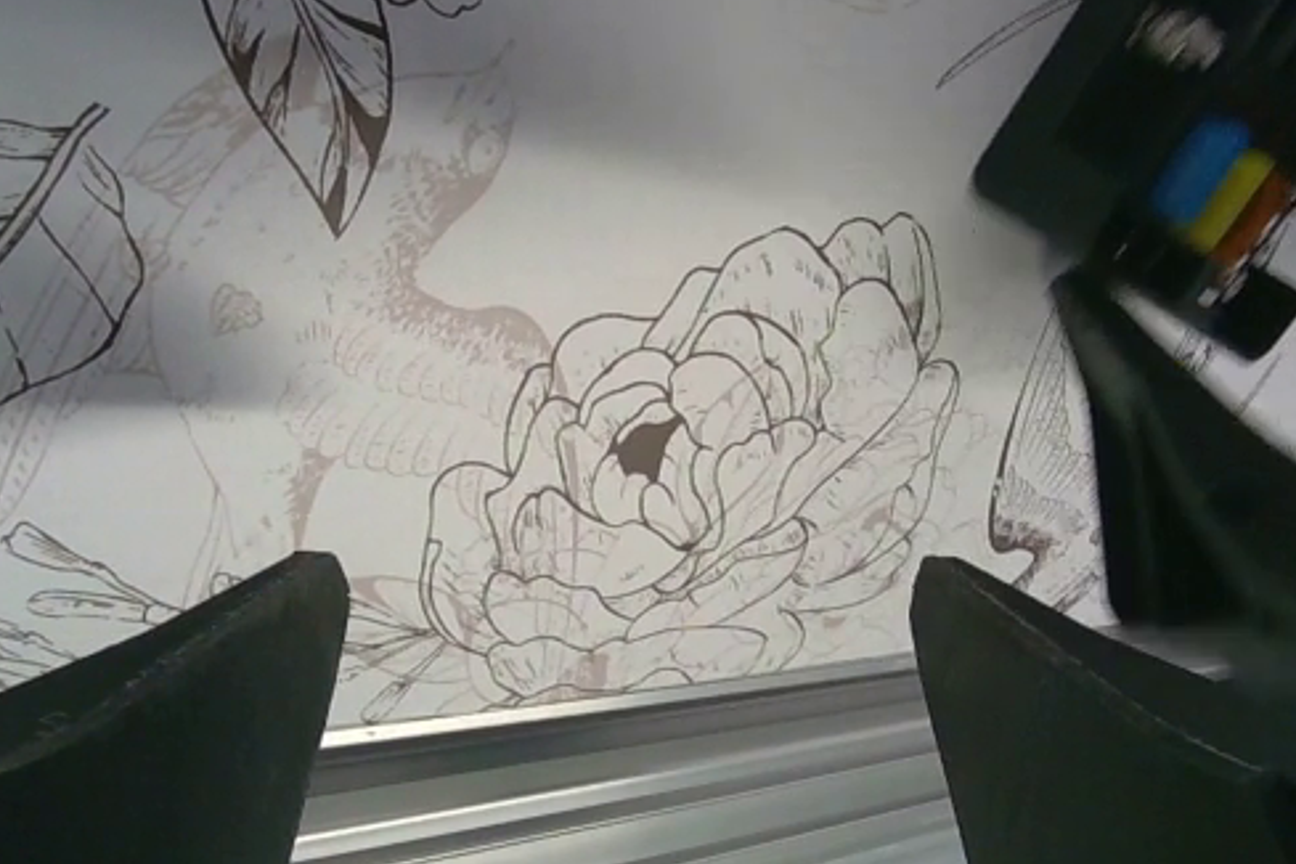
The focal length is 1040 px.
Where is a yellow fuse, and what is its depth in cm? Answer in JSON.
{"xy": [1249, 173], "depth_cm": 20.3}
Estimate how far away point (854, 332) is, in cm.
22.5
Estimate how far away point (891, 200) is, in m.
0.208
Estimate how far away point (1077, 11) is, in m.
0.202
